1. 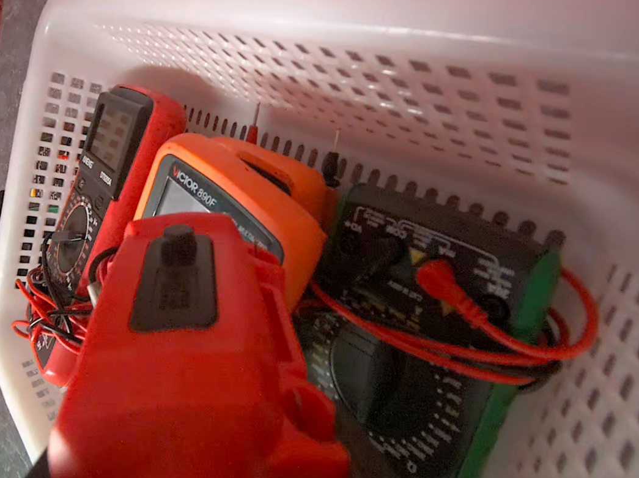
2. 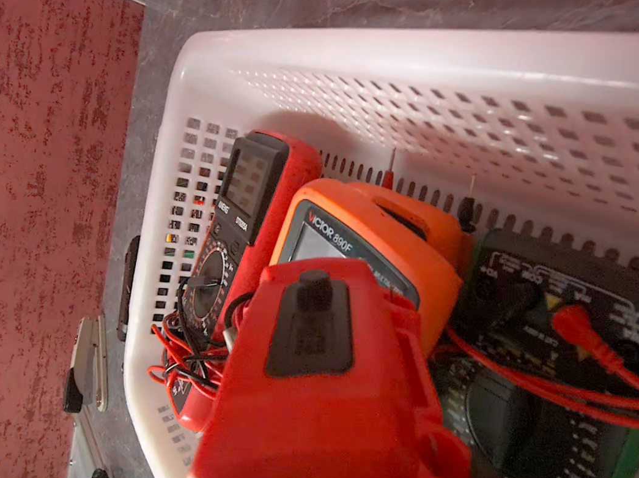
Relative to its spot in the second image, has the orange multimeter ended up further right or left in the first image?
left
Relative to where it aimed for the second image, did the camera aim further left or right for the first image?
right
